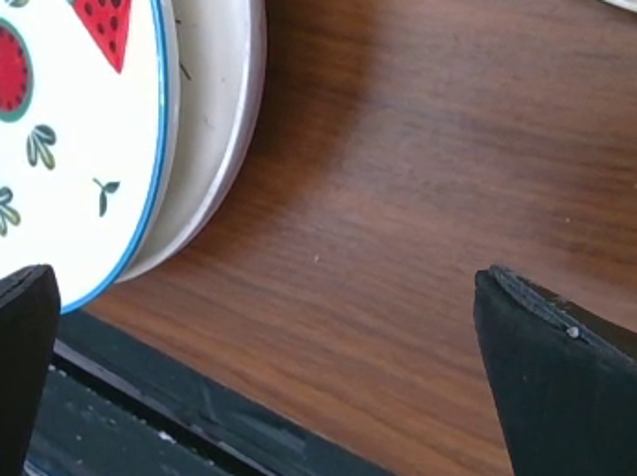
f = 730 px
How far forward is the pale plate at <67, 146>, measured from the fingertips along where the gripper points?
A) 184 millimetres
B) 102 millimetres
B) 102 millimetres
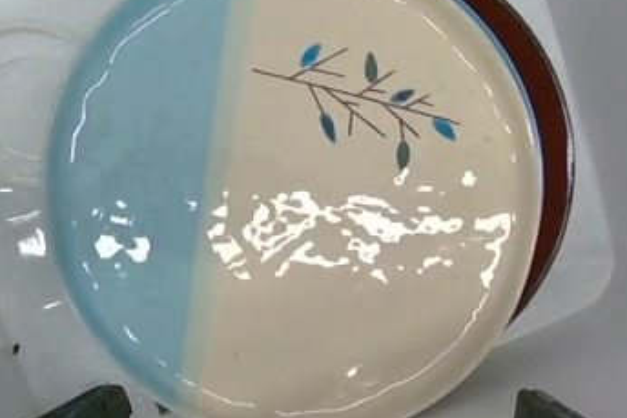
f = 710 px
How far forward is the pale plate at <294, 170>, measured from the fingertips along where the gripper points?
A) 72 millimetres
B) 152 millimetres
B) 152 millimetres
